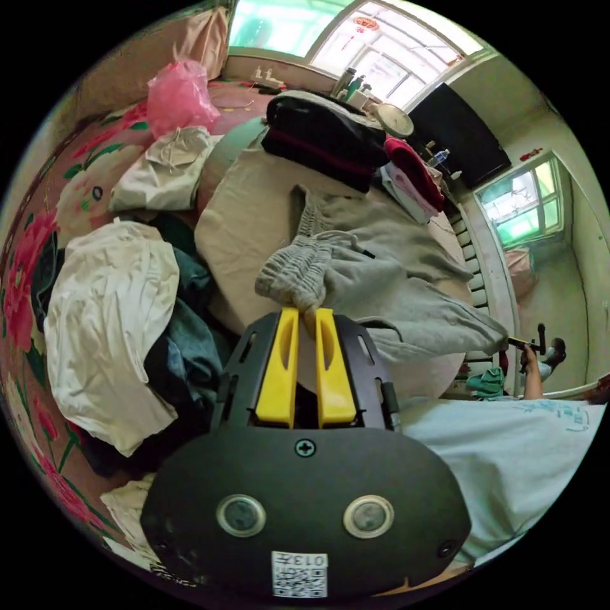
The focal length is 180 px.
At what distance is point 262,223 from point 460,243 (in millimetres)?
2079

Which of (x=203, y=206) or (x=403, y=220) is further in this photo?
(x=403, y=220)

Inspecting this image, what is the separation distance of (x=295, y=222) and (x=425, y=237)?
2.431 ft

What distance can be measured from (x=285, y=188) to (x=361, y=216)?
29.0cm

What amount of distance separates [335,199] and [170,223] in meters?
0.562

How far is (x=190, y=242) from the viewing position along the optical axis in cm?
44.3

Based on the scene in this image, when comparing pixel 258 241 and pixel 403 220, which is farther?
pixel 403 220

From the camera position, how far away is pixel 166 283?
1.005 feet

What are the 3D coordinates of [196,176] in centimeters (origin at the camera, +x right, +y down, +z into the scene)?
(-35.7, -42.7, 40.6)

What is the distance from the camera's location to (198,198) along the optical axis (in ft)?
1.266

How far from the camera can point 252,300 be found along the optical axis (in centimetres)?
39.7

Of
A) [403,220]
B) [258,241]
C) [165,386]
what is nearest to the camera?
[165,386]

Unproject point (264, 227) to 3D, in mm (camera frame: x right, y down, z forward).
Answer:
(-117, -223, 439)

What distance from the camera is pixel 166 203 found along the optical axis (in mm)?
395

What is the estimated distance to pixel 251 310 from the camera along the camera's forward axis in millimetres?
392

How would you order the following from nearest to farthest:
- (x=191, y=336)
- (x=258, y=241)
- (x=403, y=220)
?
(x=191, y=336)
(x=258, y=241)
(x=403, y=220)

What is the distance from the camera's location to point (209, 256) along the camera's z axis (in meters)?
0.373

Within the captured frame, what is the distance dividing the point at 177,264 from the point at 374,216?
69.3 centimetres

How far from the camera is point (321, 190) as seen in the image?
1.803ft

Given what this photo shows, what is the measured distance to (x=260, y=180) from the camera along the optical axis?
46.0 centimetres

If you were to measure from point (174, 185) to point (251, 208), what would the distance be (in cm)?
30.1

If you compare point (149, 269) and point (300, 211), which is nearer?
point (149, 269)

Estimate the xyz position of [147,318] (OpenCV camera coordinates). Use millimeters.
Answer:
(-270, 13, 228)
